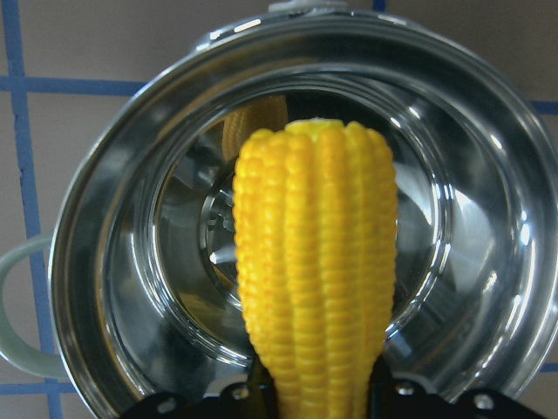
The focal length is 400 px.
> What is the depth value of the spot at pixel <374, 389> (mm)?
119mm
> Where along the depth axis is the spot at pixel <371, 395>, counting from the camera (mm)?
122mm
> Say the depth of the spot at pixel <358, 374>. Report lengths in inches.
4.9in
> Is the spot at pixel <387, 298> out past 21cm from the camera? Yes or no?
No
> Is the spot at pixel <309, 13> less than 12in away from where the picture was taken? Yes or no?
Yes
